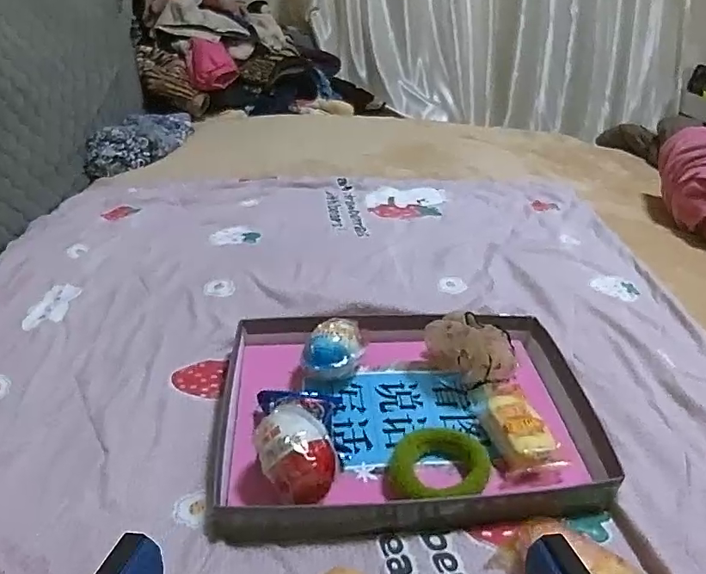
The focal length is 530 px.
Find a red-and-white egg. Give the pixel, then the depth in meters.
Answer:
(295, 453), 0.330 meters

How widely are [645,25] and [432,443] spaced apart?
3128 millimetres

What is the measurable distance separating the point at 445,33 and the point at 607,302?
2193 millimetres

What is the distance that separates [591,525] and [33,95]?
3.990ft

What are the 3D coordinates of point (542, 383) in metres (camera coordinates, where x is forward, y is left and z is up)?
(0.480, -0.181, -0.087)

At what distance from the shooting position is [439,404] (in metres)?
0.456

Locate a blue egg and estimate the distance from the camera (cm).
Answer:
(332,349), 45.6 cm

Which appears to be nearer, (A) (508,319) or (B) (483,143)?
(A) (508,319)

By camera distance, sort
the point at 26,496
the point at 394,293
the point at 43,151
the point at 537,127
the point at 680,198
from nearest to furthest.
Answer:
the point at 26,496 < the point at 394,293 < the point at 680,198 < the point at 43,151 < the point at 537,127

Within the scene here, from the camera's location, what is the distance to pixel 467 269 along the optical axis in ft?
2.175

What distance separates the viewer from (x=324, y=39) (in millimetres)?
2378

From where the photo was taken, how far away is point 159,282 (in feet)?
2.037

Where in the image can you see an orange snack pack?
(603, 569)

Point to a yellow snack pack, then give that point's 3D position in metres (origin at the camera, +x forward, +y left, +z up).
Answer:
[518, 427], at (0.393, -0.131, -0.106)

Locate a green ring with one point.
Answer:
[437, 465]

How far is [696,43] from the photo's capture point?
8.281 feet

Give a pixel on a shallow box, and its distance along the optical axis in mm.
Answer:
[409,521], 336 mm

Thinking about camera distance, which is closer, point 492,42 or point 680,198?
point 680,198

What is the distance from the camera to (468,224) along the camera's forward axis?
2.670ft

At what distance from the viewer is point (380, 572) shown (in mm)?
311

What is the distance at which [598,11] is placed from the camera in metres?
2.428

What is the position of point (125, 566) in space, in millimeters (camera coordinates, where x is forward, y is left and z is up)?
(89, 46, -54)

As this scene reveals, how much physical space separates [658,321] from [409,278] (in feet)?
1.056
